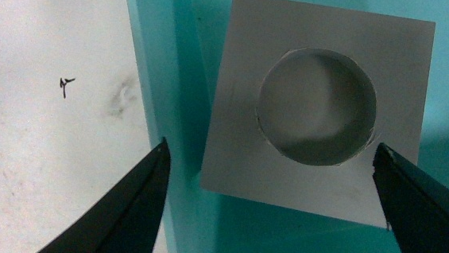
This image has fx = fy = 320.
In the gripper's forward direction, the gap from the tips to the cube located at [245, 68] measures 44 millimeters.
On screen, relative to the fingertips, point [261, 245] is lower.
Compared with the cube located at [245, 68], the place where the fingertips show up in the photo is lower.
